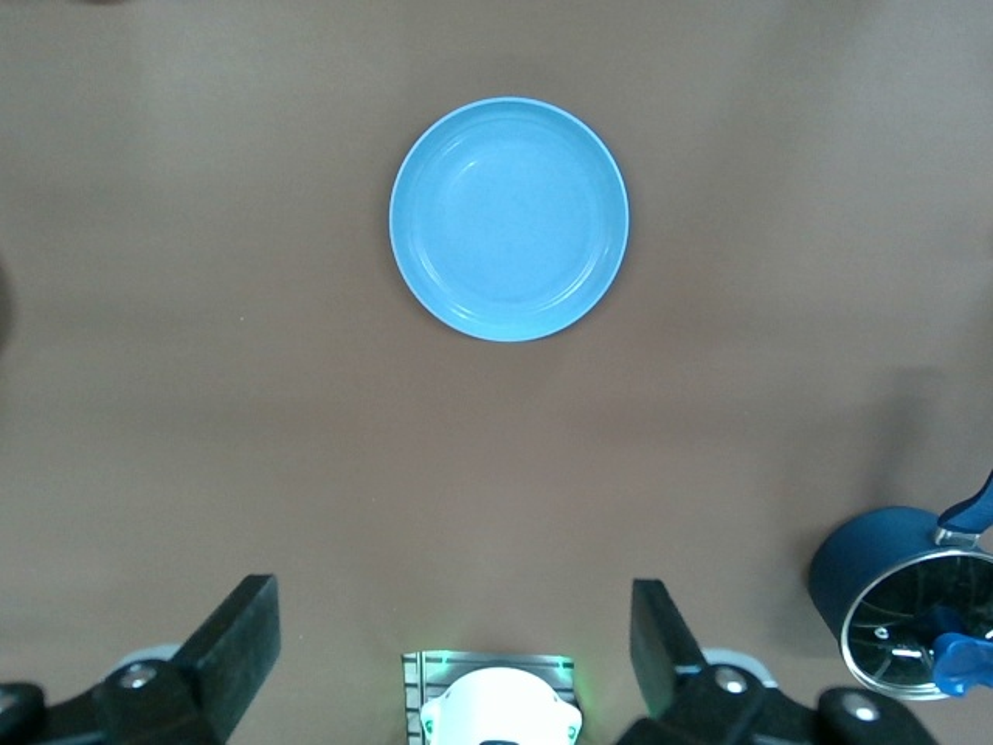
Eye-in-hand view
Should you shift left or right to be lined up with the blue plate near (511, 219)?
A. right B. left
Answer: A. right
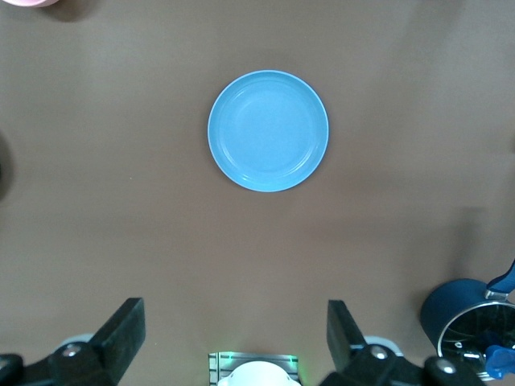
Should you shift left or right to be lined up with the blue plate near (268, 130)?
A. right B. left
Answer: A. right
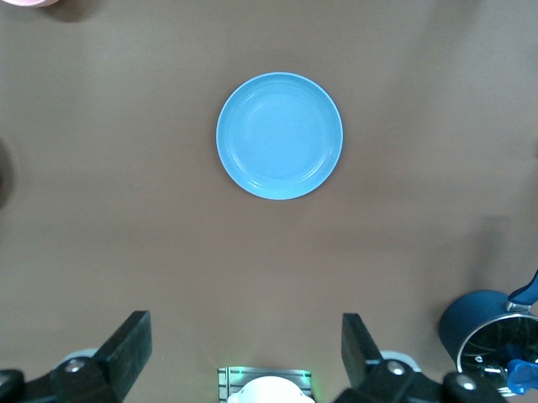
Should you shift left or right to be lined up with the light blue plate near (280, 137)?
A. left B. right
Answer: B. right
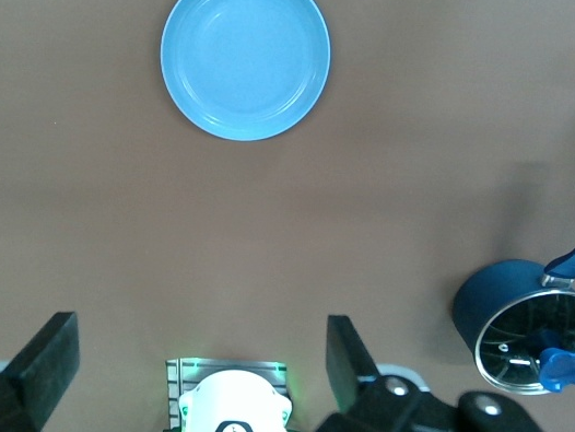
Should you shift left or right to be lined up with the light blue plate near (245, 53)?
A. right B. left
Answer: A. right
